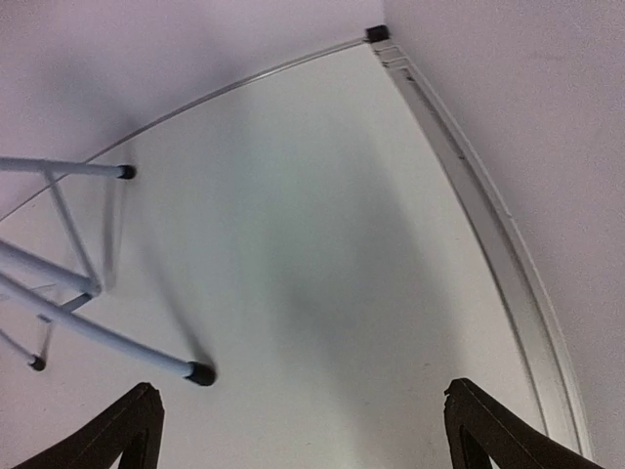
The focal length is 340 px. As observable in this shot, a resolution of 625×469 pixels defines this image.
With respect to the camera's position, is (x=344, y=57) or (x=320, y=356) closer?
(x=320, y=356)

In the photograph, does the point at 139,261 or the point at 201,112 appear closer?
the point at 139,261

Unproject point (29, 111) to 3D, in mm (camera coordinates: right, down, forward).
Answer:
(-409, -183, 358)

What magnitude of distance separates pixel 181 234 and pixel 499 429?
348 mm

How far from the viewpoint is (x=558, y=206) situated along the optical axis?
20.0 centimetres

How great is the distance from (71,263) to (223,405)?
0.296 metres

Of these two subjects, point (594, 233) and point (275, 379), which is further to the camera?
point (275, 379)

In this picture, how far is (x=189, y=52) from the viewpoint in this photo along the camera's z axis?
0.384 m

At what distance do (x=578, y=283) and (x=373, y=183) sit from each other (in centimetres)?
20.8

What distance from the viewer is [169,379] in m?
0.293

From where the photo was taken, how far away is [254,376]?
0.907ft

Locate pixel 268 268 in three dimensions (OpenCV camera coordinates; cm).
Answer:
(-3.5, 3.1, 31.3)

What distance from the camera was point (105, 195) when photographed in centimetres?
41.4

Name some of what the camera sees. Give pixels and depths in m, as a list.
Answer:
- metal rail (509, 264): 0.263 m

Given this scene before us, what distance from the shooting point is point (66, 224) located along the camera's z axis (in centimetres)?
41.7

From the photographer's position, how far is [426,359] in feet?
0.817

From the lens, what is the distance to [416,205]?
30.2 centimetres

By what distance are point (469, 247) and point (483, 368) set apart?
106mm
